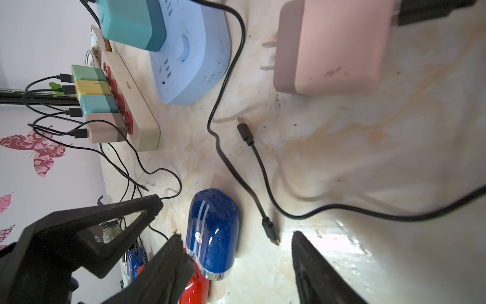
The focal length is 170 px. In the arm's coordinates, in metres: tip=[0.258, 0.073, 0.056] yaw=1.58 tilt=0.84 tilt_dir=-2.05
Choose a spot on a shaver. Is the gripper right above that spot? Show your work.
Shaver: pixel (213, 231)
Going straight down, the gripper lands at: (280, 214)
Gap right in the image ≈ -0.050 m
Gap up in the image ≈ -0.024 m
Image right, in the arm's axes = (cos(yaw), sin(yaw)) = (cos(1.58), sin(1.58)) = (-0.009, 1.000)
Image up, in the arm's axes = (-sin(yaw), cos(yaw)) = (-1.000, -0.009)
Move = gap right × image right + gap up × image up = -0.050 × (-0.009, 1.000) + (-0.024) × (-1.000, -0.009) = (0.024, -0.050) m
New position = tip + move = (0.258, 0.073) + (0.024, -0.050) = (0.282, 0.023) m
Length of the move = √(0.024² + (-0.050)²) = 0.055 m
Lined up (within 0.02 m)? 0.055 ≥ 0.02, so no
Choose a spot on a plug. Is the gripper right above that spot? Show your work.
Plug: pixel (271, 231)
Going straight down, the gripper lands at: (280, 214)
Gap right in the image ≈ -0.007 m
Gap up in the image ≈ -0.015 m
Image right, in the arm's axes = (cos(yaw), sin(yaw)) = (cos(1.58), sin(1.58)) = (-0.009, 1.000)
Image up, in the arm's axes = (-sin(yaw), cos(yaw)) = (-1.000, -0.009)
Move = gap right × image right + gap up × image up = -0.007 × (-0.009, 1.000) + (-0.015) × (-1.000, -0.009) = (0.015, -0.007) m
New position = tip + move = (0.258, 0.073) + (0.015, -0.007) = (0.273, 0.066) m
Length of the move = √(0.015² + (-0.007)²) = 0.017 m
Lined up (within 0.02 m)? 0.017 < 0.02, so yes
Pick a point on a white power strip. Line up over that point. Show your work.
White power strip: pixel (132, 105)
Going straight down, the gripper lands at: (280, 214)
Gap right in the image ≈ -0.256 m
Gap up in the image ≈ 0.090 m
Image right, in the arm's axes = (cos(yaw), sin(yaw)) = (cos(1.58), sin(1.58)) = (-0.009, 1.000)
Image up, in the arm's axes = (-sin(yaw), cos(yaw)) = (-1.000, -0.009)
Move = gap right × image right + gap up × image up = -0.256 × (-0.009, 1.000) + 0.090 × (-1.000, -0.009) = (-0.088, -0.257) m
New position = tip + move = (0.258, 0.073) + (-0.088, -0.257) = (0.170, -0.184) m
Length of the move = √((-0.088)² + (-0.257)²) = 0.272 m
Lined up already (within 0.02 m)? 0.272 ≥ 0.02, so no
